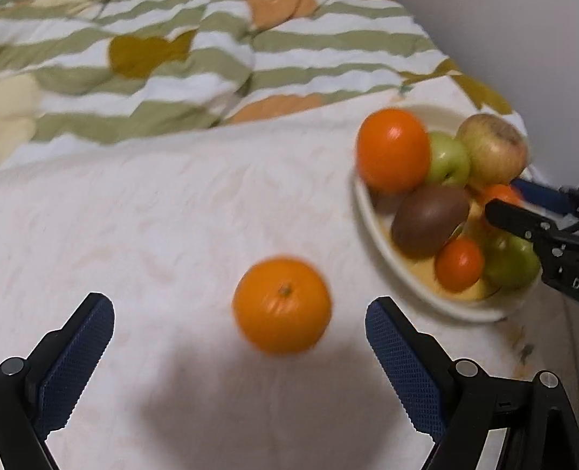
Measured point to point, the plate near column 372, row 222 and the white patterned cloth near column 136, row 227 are 16.7 cm apart.
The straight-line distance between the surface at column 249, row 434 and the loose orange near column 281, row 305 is 9.2 cm.
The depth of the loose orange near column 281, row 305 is 17.3 cm.
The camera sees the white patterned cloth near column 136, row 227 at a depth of 22.4 cm.
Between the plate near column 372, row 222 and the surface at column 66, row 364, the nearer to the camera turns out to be the surface at column 66, row 364.
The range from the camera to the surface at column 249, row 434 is 18.2 cm.
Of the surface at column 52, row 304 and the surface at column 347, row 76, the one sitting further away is the surface at column 347, row 76.
